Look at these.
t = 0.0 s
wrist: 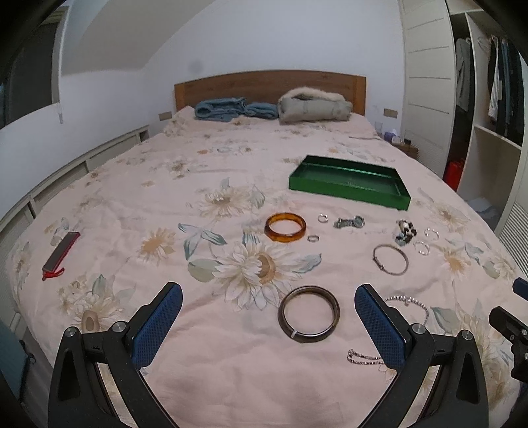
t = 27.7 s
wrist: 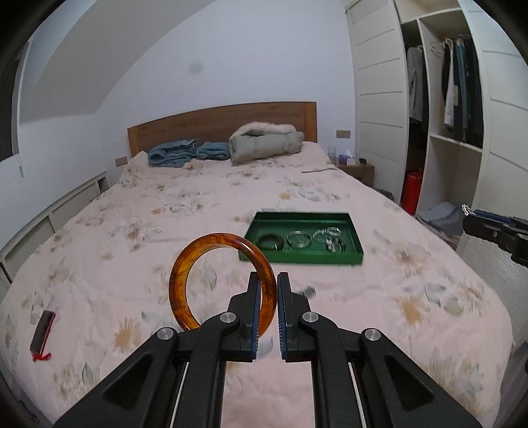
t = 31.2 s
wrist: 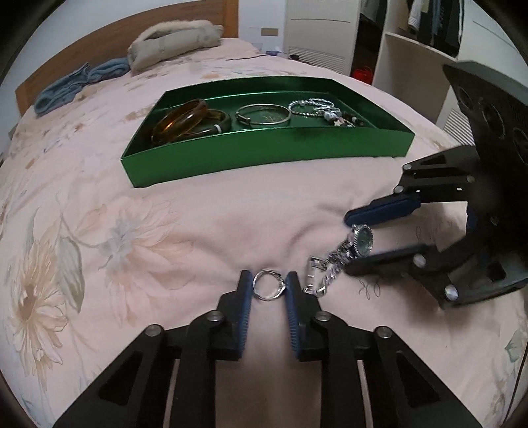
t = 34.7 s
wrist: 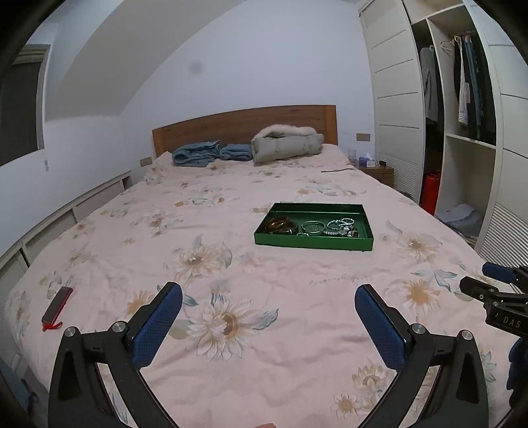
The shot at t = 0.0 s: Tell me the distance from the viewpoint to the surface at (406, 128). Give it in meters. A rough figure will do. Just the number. 1.5
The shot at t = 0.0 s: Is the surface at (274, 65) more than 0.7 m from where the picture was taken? yep
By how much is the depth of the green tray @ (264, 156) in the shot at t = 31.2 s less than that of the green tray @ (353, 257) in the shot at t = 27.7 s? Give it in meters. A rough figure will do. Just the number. 0.3
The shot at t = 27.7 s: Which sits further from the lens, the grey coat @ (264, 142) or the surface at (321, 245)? grey coat @ (264, 142)
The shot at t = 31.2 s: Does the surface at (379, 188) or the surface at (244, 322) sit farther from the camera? surface at (379, 188)
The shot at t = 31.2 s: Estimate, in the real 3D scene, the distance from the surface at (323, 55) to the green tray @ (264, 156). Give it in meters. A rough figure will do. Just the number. 1.6
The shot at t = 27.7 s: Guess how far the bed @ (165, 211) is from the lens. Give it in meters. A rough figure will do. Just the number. 0.8
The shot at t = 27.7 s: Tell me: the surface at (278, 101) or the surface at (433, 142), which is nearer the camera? surface at (433, 142)
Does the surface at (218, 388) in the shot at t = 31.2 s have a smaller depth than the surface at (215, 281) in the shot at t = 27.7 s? yep
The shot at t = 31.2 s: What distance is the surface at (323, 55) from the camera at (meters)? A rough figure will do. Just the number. 1.1
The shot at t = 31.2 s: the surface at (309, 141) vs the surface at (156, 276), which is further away surface at (309, 141)
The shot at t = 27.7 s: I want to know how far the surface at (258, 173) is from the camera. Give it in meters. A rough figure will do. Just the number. 1.2
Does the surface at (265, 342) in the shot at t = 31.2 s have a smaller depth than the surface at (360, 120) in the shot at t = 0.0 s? yep
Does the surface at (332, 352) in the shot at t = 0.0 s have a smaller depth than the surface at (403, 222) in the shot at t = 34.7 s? yep
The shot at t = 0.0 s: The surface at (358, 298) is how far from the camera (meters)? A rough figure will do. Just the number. 0.1
